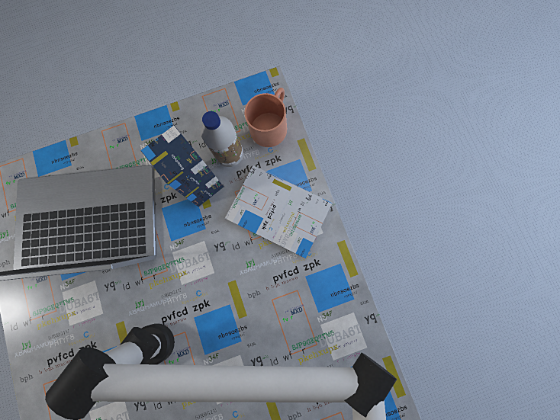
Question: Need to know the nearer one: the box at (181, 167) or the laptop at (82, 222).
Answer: The box

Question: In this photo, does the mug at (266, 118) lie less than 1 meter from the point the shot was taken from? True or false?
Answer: True

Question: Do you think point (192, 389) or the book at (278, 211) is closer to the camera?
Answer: Point (192, 389)

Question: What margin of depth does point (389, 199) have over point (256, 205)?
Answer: 0.621 meters

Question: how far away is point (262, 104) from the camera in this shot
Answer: 0.791 meters

